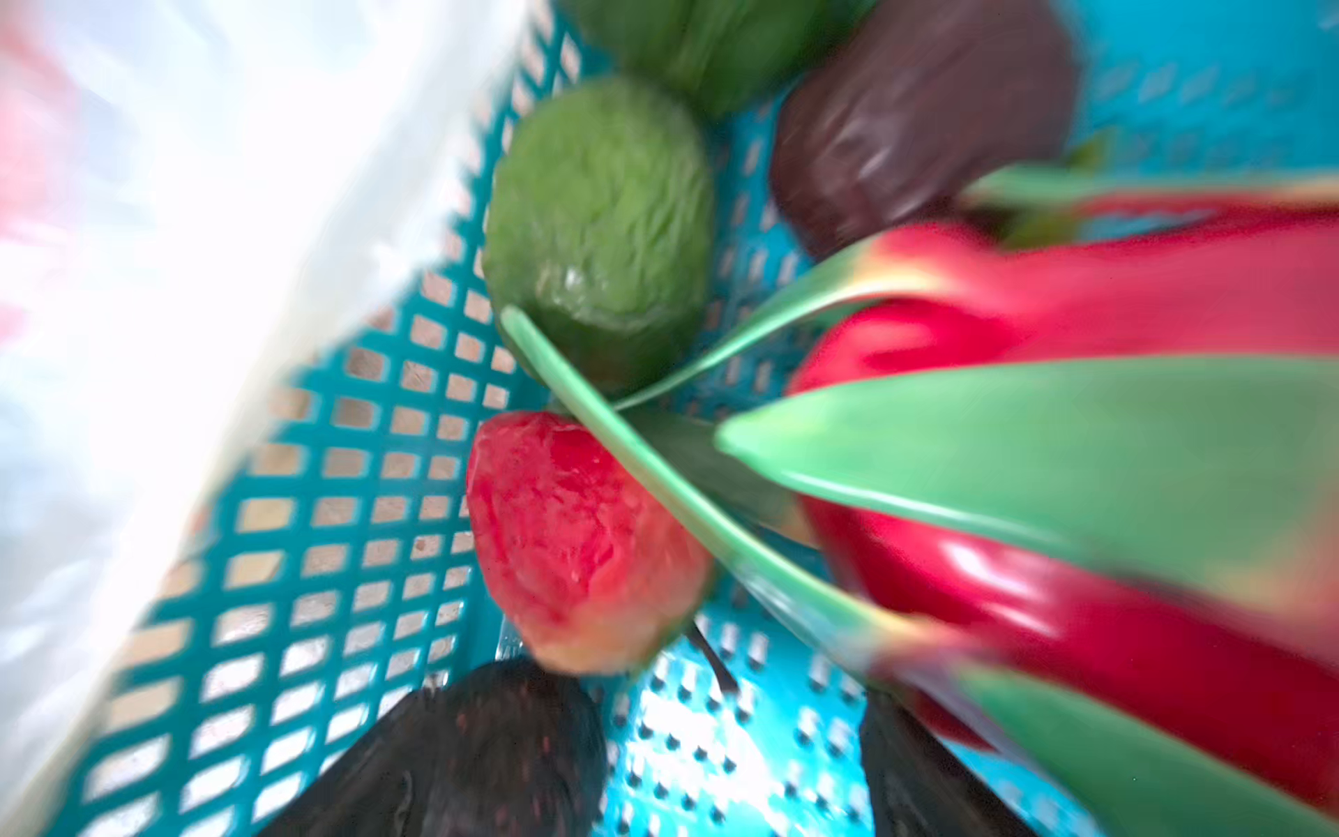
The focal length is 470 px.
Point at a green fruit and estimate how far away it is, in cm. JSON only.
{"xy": [602, 213], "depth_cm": 10.0}
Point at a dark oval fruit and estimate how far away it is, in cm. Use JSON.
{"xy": [946, 94], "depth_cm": 9.5}
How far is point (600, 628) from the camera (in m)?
0.10
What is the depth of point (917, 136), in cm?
9.6
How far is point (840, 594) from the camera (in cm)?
7.2
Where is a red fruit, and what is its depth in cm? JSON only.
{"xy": [597, 573], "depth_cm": 10.4}
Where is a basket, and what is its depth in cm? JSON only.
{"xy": [365, 533], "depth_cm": 11.7}
